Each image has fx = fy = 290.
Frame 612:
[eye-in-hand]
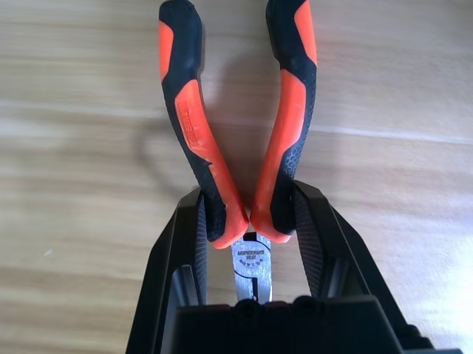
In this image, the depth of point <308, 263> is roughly ninety-eight millimetres.
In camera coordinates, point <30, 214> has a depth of one hundred forty-five millimetres.
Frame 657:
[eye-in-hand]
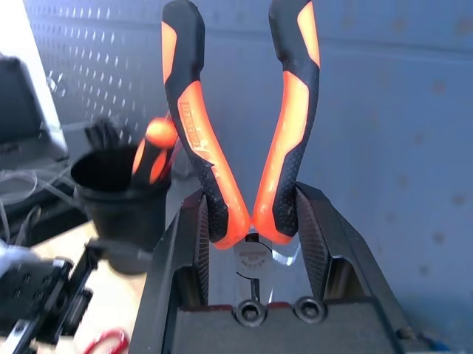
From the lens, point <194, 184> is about three hundred fifteen millimetres away.
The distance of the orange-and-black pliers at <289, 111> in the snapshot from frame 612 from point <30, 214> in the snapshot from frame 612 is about one hundred thirty-six millimetres.
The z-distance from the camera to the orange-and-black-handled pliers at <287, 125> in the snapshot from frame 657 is one hundred two millimetres.
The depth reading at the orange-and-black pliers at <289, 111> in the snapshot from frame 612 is one hundred ten millimetres.
